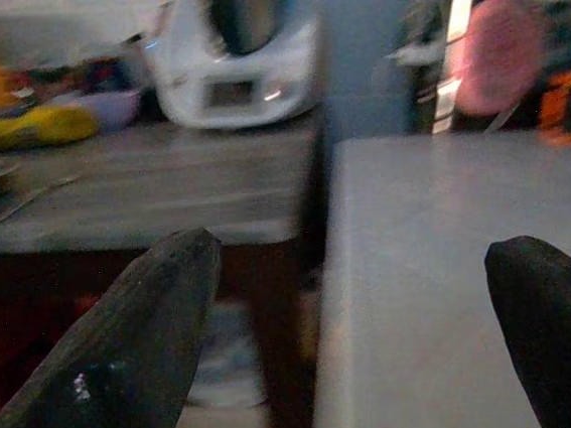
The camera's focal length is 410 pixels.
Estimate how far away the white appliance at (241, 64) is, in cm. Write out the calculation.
Actual size ≈ 31.1 cm
Edges: (151, 64), (322, 64)
Size in the image = 322 - 151 = 171 px
Distance from the camera = focal length * actual size / size in the image = 410 * 31.1 / 171 = 74.6 cm
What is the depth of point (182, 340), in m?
0.08
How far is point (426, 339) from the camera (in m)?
0.21
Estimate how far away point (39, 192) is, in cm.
49.6
